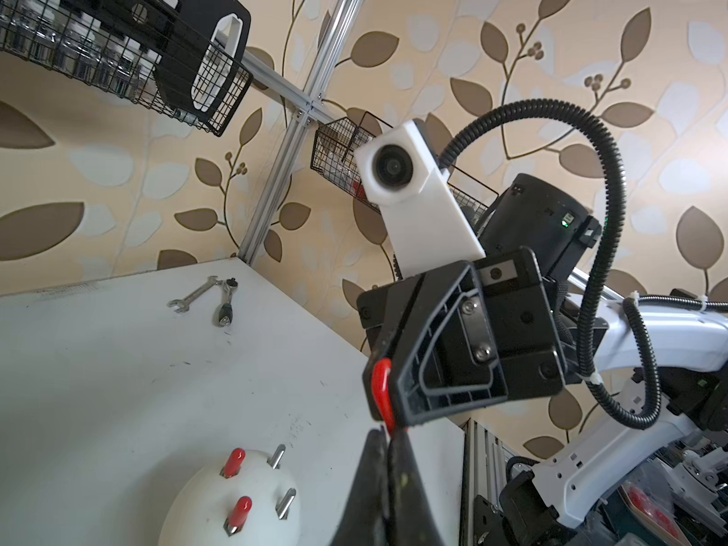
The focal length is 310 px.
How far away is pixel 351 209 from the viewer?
78.1 cm

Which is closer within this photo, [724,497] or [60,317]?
[60,317]

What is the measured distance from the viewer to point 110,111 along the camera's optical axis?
17.97 inches

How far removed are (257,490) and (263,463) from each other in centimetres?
2.5

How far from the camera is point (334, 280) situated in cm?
82.8

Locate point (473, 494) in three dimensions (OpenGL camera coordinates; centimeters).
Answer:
(20.4, -38.2, -54.5)

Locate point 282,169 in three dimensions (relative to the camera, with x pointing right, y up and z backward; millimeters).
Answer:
(-206, 248, -804)

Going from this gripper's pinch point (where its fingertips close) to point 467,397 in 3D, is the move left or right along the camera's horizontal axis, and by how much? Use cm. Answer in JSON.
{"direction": "right", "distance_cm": 3.9}

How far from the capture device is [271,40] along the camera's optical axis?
1.980 ft

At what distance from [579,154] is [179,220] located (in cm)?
82.7

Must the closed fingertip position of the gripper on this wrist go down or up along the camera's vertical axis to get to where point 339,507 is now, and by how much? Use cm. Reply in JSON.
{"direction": "down", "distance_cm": 24.7}

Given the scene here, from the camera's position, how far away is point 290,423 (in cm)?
49.0

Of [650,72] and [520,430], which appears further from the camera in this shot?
[520,430]

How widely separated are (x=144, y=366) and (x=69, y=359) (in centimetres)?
7.7

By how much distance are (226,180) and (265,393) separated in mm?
445

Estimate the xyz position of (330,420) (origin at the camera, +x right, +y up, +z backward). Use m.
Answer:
(-0.056, -0.238, -0.531)

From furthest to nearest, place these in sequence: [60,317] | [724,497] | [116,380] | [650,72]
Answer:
[724,497] → [650,72] → [60,317] → [116,380]

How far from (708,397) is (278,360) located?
61.9 centimetres

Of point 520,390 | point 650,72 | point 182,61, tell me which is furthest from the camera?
point 650,72

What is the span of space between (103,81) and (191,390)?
14.22 inches

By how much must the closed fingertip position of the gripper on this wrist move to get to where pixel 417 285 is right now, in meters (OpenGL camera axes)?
(0.022, 0.044, -0.068)

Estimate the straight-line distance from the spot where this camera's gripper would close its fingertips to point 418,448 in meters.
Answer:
0.556

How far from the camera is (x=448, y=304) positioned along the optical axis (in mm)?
145

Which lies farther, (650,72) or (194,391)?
(650,72)

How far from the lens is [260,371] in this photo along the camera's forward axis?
0.550 meters

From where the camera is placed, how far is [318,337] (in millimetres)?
713

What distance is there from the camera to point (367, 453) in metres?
0.081
